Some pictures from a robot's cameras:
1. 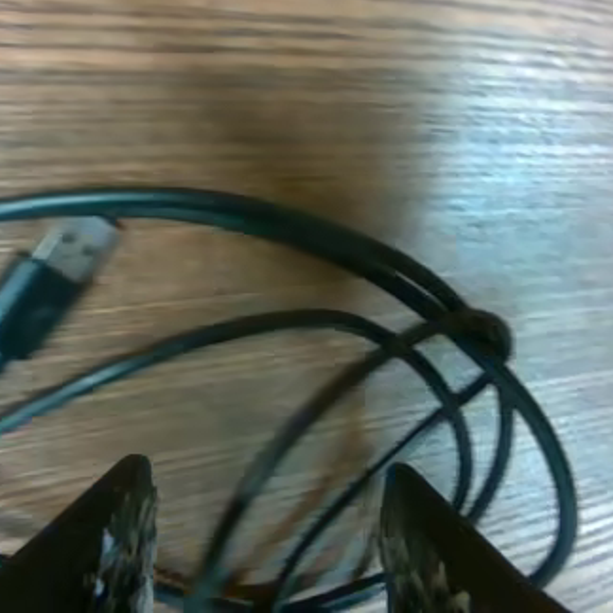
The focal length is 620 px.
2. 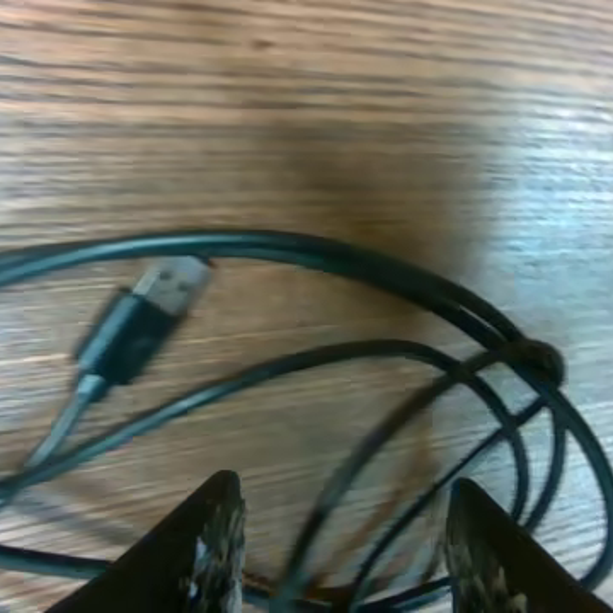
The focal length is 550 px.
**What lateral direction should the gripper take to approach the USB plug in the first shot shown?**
left

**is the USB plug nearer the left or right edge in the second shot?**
left

